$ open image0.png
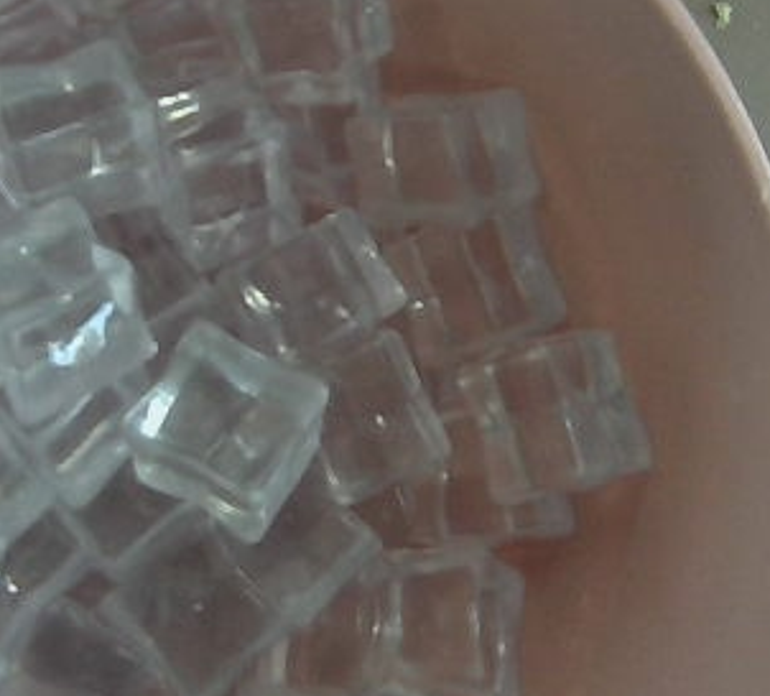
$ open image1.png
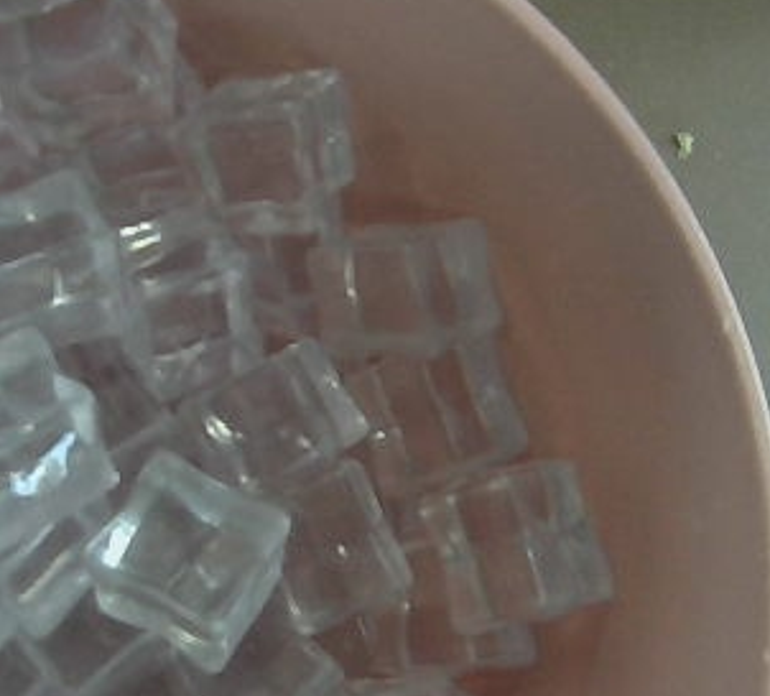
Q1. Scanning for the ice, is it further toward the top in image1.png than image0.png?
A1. no

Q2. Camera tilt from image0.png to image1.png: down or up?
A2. up

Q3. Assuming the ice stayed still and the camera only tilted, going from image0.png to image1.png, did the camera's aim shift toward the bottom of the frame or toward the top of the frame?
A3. toward the top of the frame

